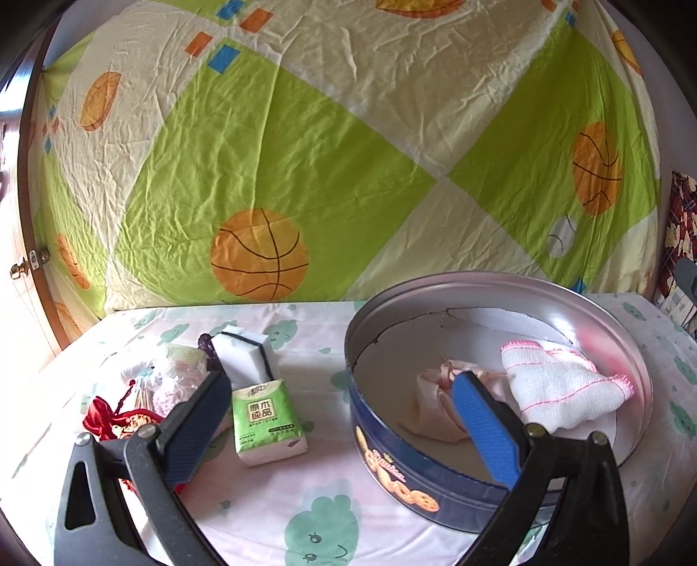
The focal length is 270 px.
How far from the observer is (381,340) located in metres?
0.272

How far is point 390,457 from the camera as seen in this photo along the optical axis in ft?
0.402

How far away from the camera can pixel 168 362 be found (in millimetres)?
206

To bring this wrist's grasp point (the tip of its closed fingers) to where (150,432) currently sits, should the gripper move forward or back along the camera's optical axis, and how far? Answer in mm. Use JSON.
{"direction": "back", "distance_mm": 70}

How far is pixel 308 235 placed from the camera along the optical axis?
336 mm

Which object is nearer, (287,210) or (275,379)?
(275,379)

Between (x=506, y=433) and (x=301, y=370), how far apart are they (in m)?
0.229

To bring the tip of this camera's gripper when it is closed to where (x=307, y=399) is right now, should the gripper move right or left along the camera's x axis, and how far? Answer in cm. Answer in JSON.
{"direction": "left", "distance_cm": 3.0}

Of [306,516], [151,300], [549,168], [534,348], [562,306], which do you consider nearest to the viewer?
[306,516]

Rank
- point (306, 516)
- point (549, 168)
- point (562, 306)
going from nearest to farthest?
1. point (306, 516)
2. point (562, 306)
3. point (549, 168)

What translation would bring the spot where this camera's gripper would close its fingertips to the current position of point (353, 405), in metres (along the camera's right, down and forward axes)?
(0.009, 0.035, 0.030)

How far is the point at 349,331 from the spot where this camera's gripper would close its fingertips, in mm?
76

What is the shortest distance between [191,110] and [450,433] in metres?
0.457

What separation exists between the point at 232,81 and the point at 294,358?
0.360 metres

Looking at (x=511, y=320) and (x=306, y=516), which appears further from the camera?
(x=511, y=320)

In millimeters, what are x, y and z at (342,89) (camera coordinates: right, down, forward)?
(2, -241, 239)

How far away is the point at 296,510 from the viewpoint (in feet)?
0.432

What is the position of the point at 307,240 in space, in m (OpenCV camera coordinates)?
(-0.043, -0.075, 0.341)

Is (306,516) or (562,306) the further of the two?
(562,306)

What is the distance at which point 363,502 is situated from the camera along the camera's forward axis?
13.5cm

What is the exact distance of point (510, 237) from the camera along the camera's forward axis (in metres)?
0.325

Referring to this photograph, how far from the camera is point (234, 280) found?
38.2 centimetres

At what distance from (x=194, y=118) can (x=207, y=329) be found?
31.1 cm

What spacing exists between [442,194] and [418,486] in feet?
1.031

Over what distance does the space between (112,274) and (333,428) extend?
52.7cm

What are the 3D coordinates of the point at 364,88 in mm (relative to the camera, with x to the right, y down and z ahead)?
(28, -242, 237)

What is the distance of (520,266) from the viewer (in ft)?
1.110
